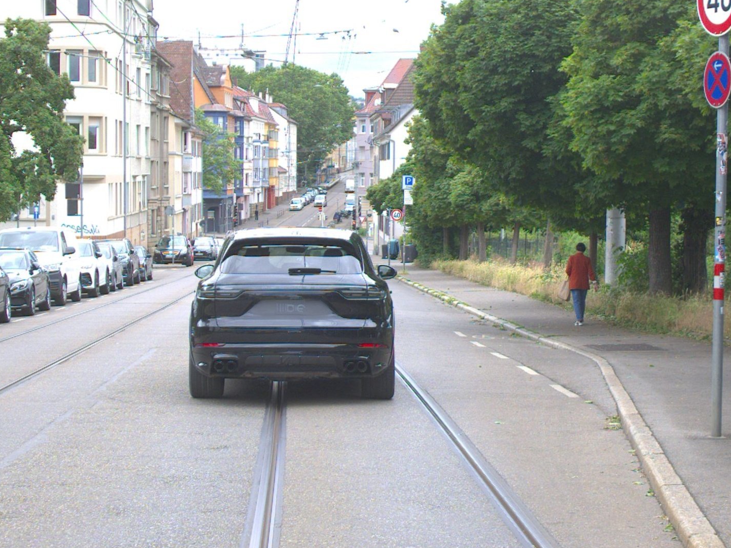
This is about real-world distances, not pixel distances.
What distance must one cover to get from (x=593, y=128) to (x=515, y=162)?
8.21 m

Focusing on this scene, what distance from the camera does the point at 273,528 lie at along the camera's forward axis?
32.9 feet

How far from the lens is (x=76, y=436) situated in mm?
14051

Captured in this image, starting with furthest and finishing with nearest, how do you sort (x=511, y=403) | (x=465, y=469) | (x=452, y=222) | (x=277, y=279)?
(x=452, y=222) → (x=511, y=403) → (x=277, y=279) → (x=465, y=469)

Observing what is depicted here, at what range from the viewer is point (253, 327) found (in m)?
15.8

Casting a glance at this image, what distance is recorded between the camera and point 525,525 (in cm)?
1014

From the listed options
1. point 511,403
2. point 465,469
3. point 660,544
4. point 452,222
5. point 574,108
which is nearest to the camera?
point 660,544

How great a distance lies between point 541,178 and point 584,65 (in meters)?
7.49

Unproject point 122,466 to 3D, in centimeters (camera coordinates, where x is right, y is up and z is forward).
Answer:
(-170, -134, 1234)

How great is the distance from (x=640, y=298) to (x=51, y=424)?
2139 cm

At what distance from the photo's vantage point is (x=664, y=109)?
23820mm

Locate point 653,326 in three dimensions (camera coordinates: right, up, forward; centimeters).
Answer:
(517, -94, 3180)

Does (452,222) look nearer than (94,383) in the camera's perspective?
No

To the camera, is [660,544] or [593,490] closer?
[660,544]

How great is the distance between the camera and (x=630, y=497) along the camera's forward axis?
11.3m

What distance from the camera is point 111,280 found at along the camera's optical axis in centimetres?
4850

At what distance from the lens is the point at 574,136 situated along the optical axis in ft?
96.8

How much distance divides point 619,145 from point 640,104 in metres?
0.68

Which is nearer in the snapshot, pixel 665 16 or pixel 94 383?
pixel 94 383

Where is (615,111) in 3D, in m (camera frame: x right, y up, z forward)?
(3.48, 2.25, 24.65)

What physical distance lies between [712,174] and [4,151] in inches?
1505

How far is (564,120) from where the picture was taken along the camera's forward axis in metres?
30.4

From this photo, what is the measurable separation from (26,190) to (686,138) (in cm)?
3825
